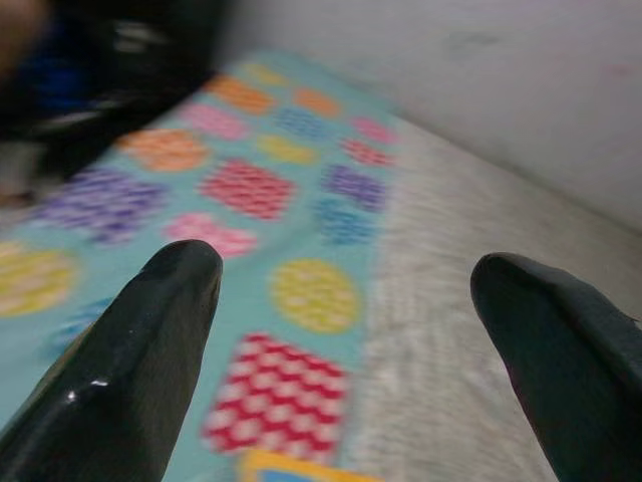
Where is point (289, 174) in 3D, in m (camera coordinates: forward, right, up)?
(0.803, -0.067, 0.130)

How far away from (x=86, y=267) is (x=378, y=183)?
0.63 meters

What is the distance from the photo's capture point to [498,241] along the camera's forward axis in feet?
3.17

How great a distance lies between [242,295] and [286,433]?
0.599ft

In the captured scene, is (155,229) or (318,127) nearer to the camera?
(155,229)

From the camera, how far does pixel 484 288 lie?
99 mm

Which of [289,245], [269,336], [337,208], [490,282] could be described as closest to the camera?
[490,282]

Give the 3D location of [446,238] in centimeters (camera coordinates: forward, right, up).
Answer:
(88.1, 26.6, 0.4)

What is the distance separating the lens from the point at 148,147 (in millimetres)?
680

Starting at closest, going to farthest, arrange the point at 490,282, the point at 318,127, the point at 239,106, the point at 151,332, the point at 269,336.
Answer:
the point at 151,332
the point at 490,282
the point at 269,336
the point at 239,106
the point at 318,127

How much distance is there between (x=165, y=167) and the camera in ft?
2.17

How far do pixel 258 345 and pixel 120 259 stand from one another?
200 mm

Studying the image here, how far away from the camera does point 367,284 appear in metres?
0.66

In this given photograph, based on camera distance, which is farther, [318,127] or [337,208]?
[318,127]

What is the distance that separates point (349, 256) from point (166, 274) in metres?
0.62

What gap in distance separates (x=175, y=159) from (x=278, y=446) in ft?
1.59

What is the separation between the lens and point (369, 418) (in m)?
0.48

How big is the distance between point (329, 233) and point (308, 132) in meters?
0.36

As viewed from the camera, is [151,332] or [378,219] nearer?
[151,332]

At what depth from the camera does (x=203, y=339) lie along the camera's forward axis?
92 mm

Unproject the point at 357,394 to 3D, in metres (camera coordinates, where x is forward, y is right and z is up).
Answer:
(0.501, 0.042, -0.189)

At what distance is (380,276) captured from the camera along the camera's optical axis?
2.268 ft

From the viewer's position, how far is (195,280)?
83mm
